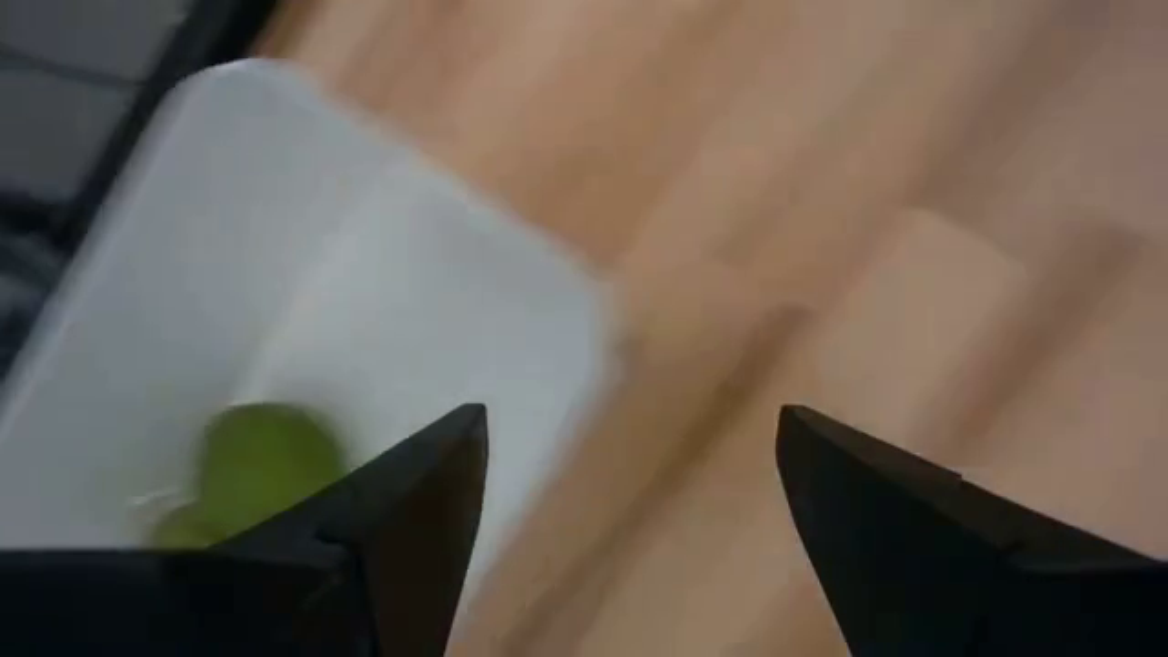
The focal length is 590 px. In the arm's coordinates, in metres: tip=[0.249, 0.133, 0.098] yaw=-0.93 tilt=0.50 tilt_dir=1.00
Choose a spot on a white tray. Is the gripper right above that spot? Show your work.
White tray: at (331, 274)
Going straight down, the gripper lands at: (672, 421)
Offset right in the image ≈ -0.134 m
Offset up in the image ≈ 0.058 m
Image right, in the arm's axes = (cos(yaw), sin(yaw)) = (cos(-0.93), sin(-0.93)) = (0.598, -0.802)
Image up, in the arm's axes = (-sin(yaw), cos(yaw)) = (0.802, 0.598)
Move = offset right × image right + offset up × image up = -0.134 × (0.598, -0.802) + 0.058 × (0.802, 0.598) = (-0.034, 0.142) m
Goal = tip + move = (0.249, 0.133) + (-0.034, 0.142) = (0.215, 0.275) m
Length of the move = √((-0.034)² + 0.142²) = 0.146 m
Lined up (within 0.02 m)? 0.146 ≥ 0.02, so no
